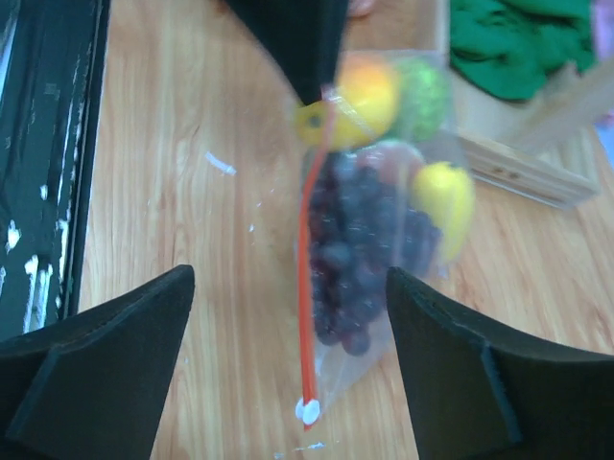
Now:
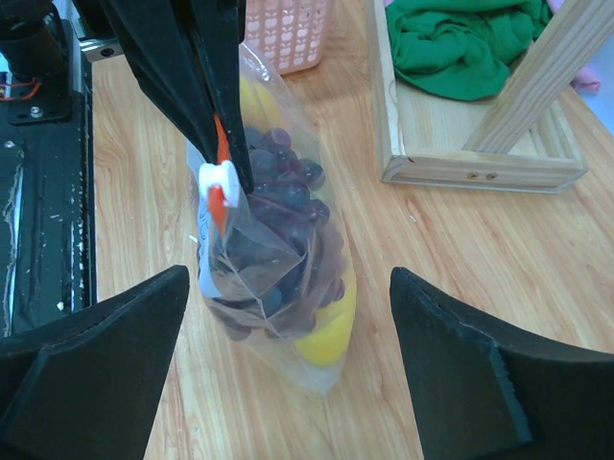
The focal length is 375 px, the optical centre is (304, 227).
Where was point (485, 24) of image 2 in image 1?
[534, 28]
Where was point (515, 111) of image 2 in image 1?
[568, 115]
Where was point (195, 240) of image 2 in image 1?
[213, 160]
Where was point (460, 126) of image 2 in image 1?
[490, 120]
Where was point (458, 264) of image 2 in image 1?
[466, 251]
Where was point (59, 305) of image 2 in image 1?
[43, 189]
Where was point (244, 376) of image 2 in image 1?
[244, 314]
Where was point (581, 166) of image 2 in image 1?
[596, 188]
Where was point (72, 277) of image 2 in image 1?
[63, 161]
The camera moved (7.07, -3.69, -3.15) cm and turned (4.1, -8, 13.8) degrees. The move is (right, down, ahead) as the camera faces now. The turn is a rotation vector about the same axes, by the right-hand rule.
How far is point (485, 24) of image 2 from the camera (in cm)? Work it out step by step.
Same point in image 1: (534, 28)
Lens distortion: small
Corrected for the turn = (534, 28) rotated by (-4.1, 8, -13.8) degrees = (545, -12)
Shift in x = 545 - 485 = 60 px
Pixels from centre = 545 - 304 = 241 px
Depth = (focal length * move right - pixels from centre * move ahead) / shift = (375 * 7.07 - 241 * (-3.15)) / 60 = (2651.25 - (-759.15)) / 60 = 3410.4 / 60 = 56.8 cm
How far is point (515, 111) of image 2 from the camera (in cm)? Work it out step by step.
Same point in image 1: (568, 115)
Lens distortion: small
Corrected for the turn = (568, 115) rotated by (-4.1, 8, -13.8) degrees = (610, 62)
Shift in x = 610 - 515 = 95 px
Pixels from centre = 610 - 304 = 306 px
Depth = (focal length * move right - pixels from centre * move ahead) / shift = (375 * 7.07 - 306 * (-3.15)) / 95 = (2651.25 - (-963.9)) / 95 = 3615.15 / 95 = 38.1 cm
